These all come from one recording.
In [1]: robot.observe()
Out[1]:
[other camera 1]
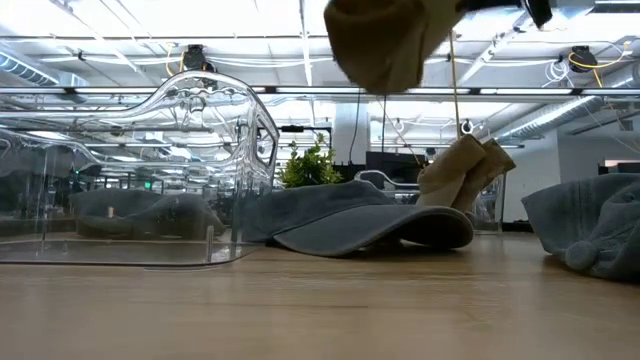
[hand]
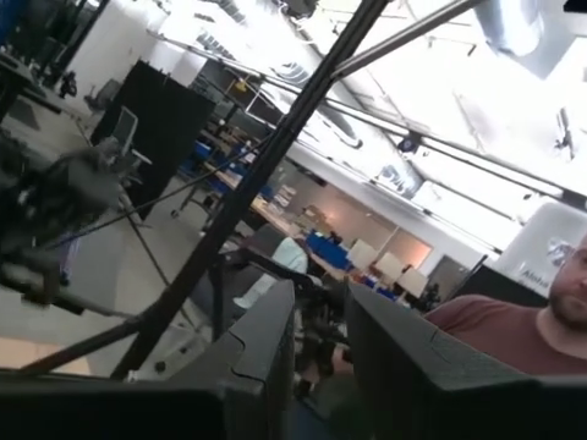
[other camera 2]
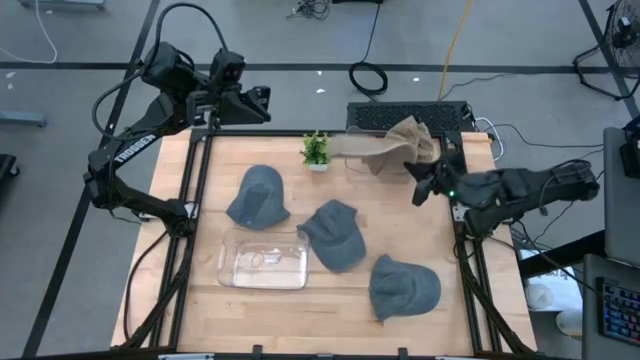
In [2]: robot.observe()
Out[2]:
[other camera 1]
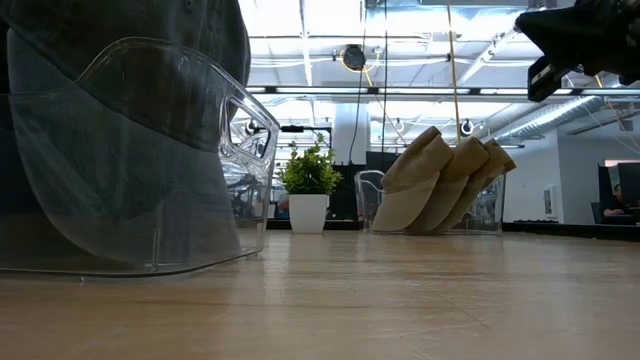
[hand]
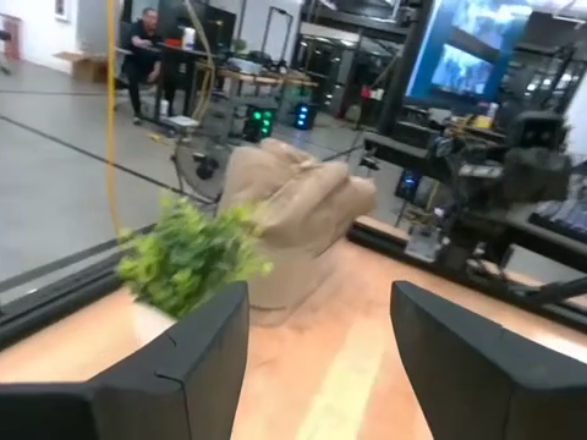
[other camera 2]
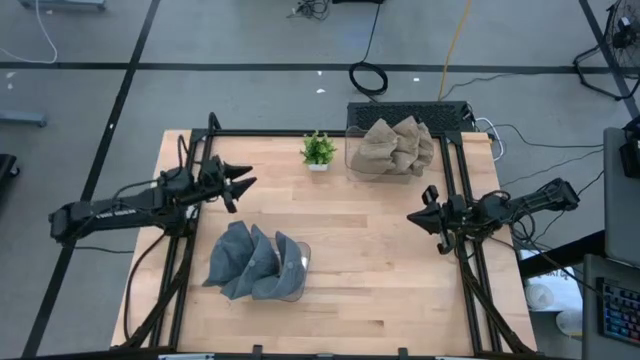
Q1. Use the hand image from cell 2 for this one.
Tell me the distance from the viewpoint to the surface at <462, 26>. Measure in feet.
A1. approximately 3.8 feet

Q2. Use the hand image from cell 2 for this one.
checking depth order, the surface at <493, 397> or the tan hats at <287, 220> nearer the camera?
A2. the surface at <493, 397>

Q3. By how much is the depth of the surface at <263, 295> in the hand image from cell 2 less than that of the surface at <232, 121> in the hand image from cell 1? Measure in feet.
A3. 15.5 feet

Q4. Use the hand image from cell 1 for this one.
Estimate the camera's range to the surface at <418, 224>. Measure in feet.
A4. approximately 17.4 feet

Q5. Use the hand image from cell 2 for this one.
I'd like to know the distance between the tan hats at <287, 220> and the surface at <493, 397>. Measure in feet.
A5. approximately 1.4 feet

